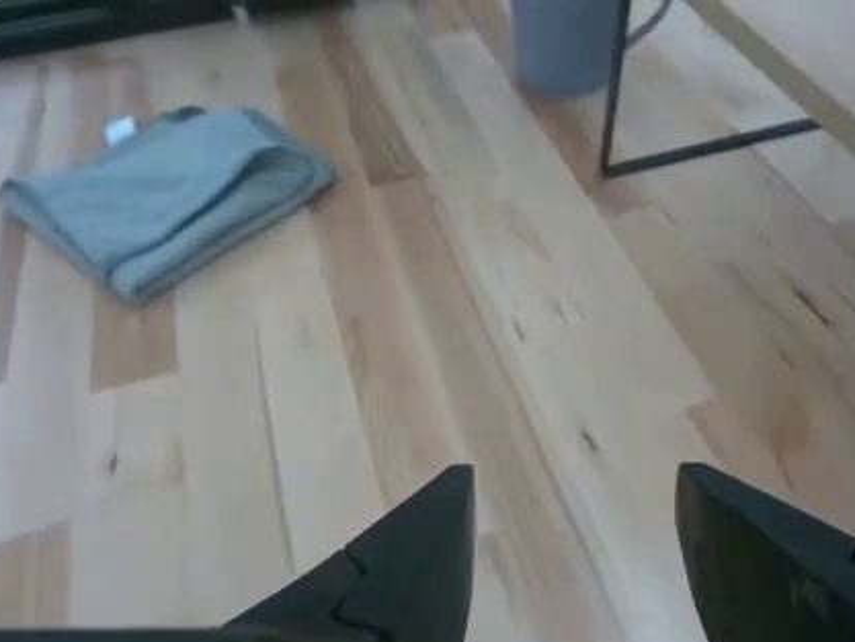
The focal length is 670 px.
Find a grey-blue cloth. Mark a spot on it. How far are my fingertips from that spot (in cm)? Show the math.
Where the fingertips would meet: at (576, 486), depth ~ 10.9 cm
Grey-blue cloth: at (144, 214), depth ~ 41.5 cm
Ahead = object depth - fingertip depth = 41.5 - 10.9 = 30.6 cm
Right of the fingertips ~ -24.0 cm
Down from the fingertips ~ -11.7 cm
Total distance = sqrt(ahead**2 + right**2 + down**2) = sqrt(30.6**2 + (-24.0)**2 + (-11.7)**2) = 40.6 cm
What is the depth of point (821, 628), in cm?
6.4
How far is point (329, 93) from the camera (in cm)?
52.5
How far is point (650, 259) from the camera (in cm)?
40.4
